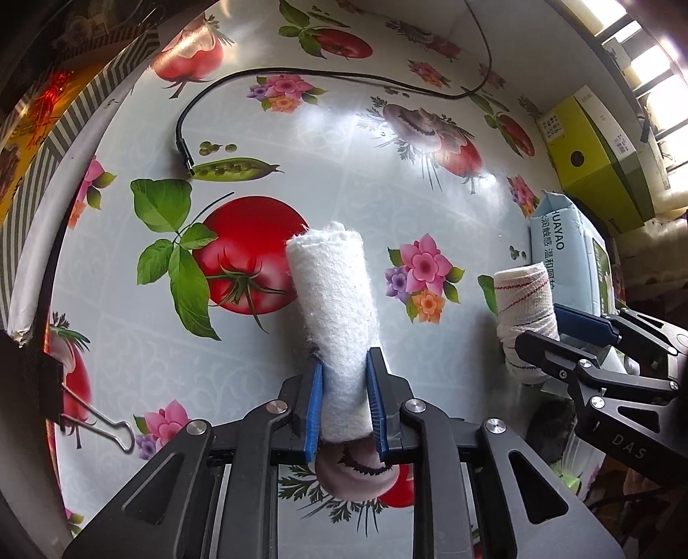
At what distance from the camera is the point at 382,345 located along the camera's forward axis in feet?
0.48

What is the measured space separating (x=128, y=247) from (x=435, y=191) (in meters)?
0.21

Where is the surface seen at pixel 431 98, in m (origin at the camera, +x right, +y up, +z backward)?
(0.090, 0.191, -0.205)

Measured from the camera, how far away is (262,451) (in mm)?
59

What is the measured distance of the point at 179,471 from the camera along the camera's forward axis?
51mm

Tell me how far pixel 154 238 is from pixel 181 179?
4.0 cm

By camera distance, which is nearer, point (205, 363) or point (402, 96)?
point (205, 363)

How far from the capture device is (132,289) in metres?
0.11

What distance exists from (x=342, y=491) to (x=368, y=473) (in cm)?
2.0

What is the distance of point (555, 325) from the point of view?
0.13 m

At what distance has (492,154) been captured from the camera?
213 millimetres

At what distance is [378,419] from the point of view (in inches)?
3.02

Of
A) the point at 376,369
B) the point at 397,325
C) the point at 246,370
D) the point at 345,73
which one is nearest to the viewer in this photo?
the point at 376,369

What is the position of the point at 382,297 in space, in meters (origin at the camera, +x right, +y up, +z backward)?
(0.023, -0.005, -0.152)

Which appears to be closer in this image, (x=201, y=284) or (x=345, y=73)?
(x=201, y=284)

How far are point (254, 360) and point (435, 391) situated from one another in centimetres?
11.1

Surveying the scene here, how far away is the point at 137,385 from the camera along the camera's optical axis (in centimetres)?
10.6

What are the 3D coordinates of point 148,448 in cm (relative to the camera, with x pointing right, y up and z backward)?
(-11.1, -9.2, -10.0)

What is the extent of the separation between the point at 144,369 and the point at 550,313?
0.785ft

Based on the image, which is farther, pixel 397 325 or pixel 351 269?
pixel 397 325

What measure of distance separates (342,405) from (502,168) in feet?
0.86

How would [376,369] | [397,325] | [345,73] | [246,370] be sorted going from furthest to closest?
1. [345,73]
2. [397,325]
3. [246,370]
4. [376,369]

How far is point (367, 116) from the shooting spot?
175 millimetres
